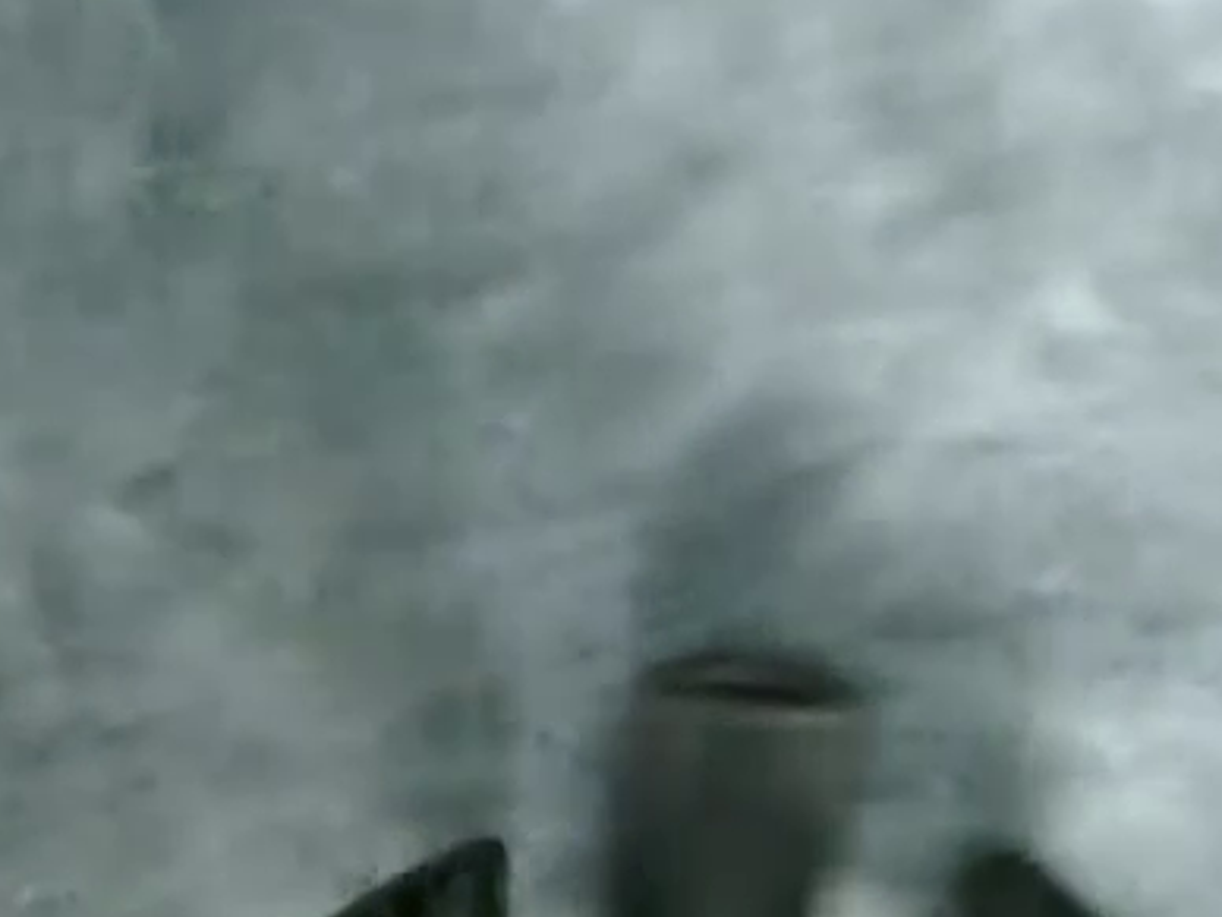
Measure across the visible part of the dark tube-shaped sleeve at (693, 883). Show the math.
Physical size ~ 1.8 cm
Edge pixels: (604, 869), (815, 904)
Size in pixels = sqrt((815 - 604)**2 + (904 - 869)**2) = 214 px
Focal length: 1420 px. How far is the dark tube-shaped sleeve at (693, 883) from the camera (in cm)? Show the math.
Depth = focal length * physical size / size in pixels = 1420 * 1.8 / 214 = 11.9 cm
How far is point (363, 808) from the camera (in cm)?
12.0
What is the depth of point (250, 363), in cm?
11.0
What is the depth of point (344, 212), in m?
0.107
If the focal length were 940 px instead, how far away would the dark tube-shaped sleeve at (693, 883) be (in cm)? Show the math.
Depth = focal length * physical size / size in pixels = 940 * 1.8 / 214 = 7.9 cm
